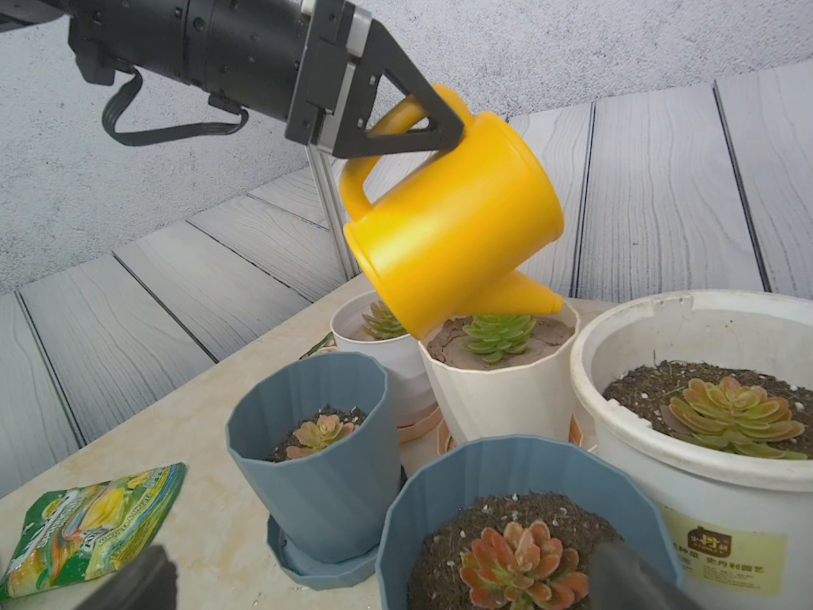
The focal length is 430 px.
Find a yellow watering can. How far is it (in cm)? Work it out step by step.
Location: (441, 242)
Endpoints: (372, 281), (541, 168)
Size in the image = sqrt((541 - 372)^2 + (281 - 168)^2) = 203 px
Actual size: about 11.6 cm
Depth = focal length * actual size / size in the image = 430 * 11.6 / 203 = 24.6 cm
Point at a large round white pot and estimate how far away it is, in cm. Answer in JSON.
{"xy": [767, 522], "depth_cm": 20.4}
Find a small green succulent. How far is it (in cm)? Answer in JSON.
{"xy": [501, 334], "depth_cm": 35.4}
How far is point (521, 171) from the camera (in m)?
0.25
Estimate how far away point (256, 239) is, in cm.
85.1
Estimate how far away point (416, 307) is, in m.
0.27
